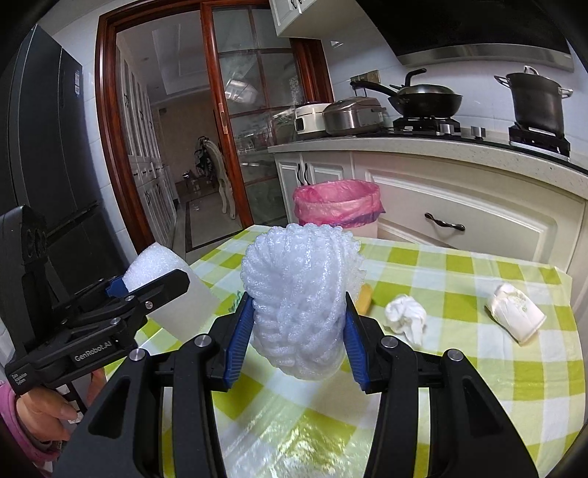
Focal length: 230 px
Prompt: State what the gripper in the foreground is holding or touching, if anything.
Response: It is holding a bundle of clear, bubbly plastic wrap between its two black fingers.

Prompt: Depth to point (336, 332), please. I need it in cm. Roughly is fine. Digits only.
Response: 11

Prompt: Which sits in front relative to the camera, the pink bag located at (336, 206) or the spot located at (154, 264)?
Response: spot located at (154, 264)

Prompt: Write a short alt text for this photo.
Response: A black gripper holds a wad of translucent bubbly wrap over a checkered tablecloth in a kitchen.

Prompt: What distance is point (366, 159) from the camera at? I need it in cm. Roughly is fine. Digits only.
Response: 68

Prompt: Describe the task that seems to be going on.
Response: Items that look like trash seem to be getting picked up from a table, perhaps to go in the pink-lined bin.

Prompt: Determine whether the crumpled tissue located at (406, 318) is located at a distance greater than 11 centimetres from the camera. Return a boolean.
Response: True

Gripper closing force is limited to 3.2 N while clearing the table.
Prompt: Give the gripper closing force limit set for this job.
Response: 3.2 N

